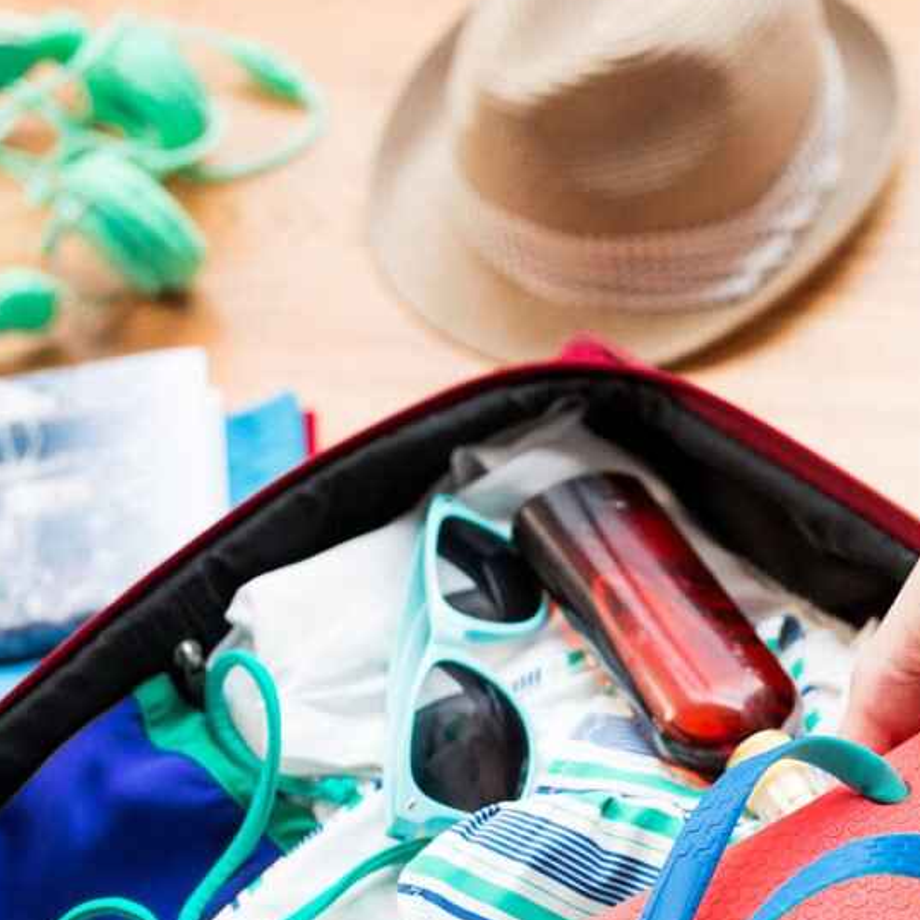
the sunglasses at <454, 687> range from camera: 954 mm
distance camera to the point at <845, 511>: 941 mm
measured depth of the point at <879, 531>: 934 mm
camera range to the point at <261, 542>: 958 mm
distance camera to the point at <31, 792>: 915 mm
real distance the point at <31, 792> to the sunglasses at <454, 687>: 138 mm
